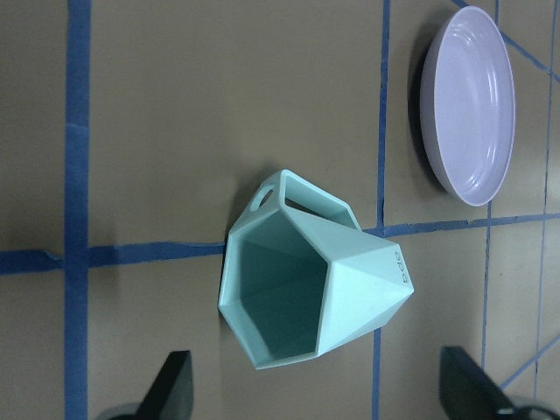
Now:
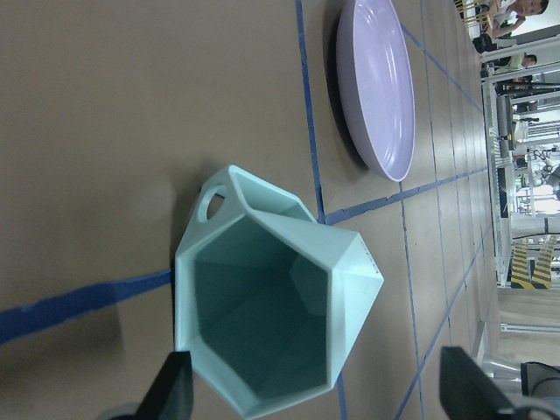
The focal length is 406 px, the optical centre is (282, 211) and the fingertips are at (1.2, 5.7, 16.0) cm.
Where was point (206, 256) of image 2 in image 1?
[252, 239]
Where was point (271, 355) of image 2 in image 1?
[295, 331]
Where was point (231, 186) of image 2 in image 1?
[278, 186]
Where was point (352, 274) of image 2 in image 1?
[362, 274]
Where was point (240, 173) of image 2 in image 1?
[291, 177]
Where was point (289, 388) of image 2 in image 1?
[294, 353]
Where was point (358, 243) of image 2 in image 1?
[390, 252]
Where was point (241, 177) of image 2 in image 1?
[292, 180]
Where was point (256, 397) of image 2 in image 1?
[270, 355]
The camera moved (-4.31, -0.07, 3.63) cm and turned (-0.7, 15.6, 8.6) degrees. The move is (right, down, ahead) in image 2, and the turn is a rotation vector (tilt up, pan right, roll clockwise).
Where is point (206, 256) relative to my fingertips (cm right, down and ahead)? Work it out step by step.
Same point in image 1: (252, 239)
Lens distortion: small
Without the rotation = (252, 239) rotated by (0.7, -15.6, -8.6) degrees = (141, 249)
Parallax in x = 141 - 206 = -65 px
Pixels from centre = 141 - 282 = -141 px
Depth = (focal length × move right - pixels from centre × move ahead) / parallax = (406 × (-4.31) - (-141) × 3.63) / (-65) = (-1749.86 - (-511.83)) / (-65) = -1238.03 / (-65) = 19.0 cm
Right of the camera = (x - centre x) × depth / focal length = (206 - 282) × 19.0 / 406 = -3.6 cm
Down from the camera = (y - centre y) × depth / focal length = (256 - 211) × 19.0 / 406 = 2.1 cm
From the fingertips = (right, down, depth) - fingertips = (-3.6, 2.1, 19.0) - (1.2, 5.7, 16.0) = (-4.8, -3.6, 3.0) cm
Between the fingers? no
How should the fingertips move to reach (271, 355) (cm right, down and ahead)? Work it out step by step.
Same point in image 1: (295, 331)
Lens distortion: small
Without the rotation = (295, 331) rotated by (0.7, -15.6, -8.6) degrees = (201, 333)
Parallax in x = 201 - 271 = -70 px
Pixels from centre = 201 - 282 = -81 px
Depth = (focal length × move right - pixels from centre × move ahead) / parallax = (406 × (-4.31) - (-81) × 3.63) / (-70) = (-1749.86 - (-294.03)) / (-70) = -1455.83 / (-70) = 20.8 cm
Right of the camera = (x - centre x) × depth / focal length = (271 - 282) × 20.8 / 406 = -0.6 cm
Down from the camera = (y - centre y) × depth / focal length = (355 - 211) × 20.8 / 406 = 7.4 cm
From the fingertips = (right, down, depth) - fingertips = (-0.6, 7.4, 20.8) - (1.2, 5.7, 16.0) = (-1.8, 1.7, 4.8) cm
Between the fingers? no
